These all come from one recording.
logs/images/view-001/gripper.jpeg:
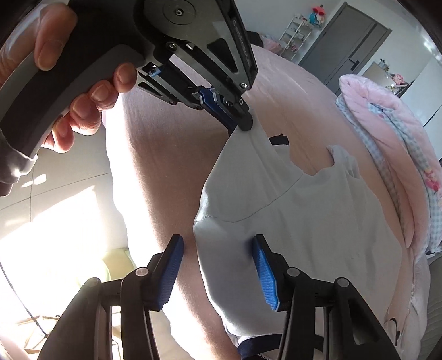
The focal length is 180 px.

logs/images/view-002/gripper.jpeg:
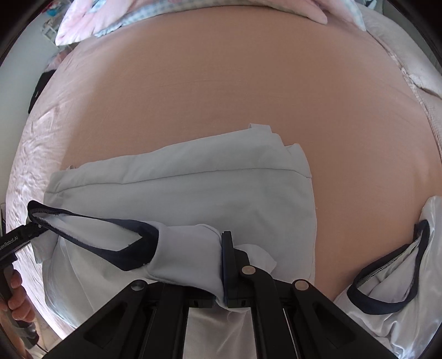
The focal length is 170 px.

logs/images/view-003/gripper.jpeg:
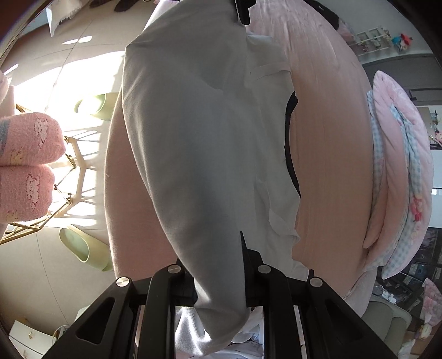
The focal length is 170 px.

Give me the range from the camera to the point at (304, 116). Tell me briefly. It's about 26.3 centimetres away.
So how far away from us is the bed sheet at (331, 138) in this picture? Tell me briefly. I'd estimate 31.6 centimetres.
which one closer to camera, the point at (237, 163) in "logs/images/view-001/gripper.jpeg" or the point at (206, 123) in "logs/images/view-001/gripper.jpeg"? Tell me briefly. The nearer one is the point at (237, 163) in "logs/images/view-001/gripper.jpeg".
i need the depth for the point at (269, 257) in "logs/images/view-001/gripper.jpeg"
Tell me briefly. Looks like 8.7 centimetres.
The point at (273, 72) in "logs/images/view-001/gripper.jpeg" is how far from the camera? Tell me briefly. 50.5 centimetres, roughly.
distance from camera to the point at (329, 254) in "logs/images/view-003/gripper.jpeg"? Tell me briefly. It's roughly 33.7 centimetres from the lens.
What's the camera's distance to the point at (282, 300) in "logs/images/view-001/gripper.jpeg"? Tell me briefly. That's 5.9 centimetres.
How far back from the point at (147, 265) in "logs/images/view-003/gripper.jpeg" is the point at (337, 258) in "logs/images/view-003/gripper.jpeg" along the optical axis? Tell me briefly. I'd say 21.9 centimetres.
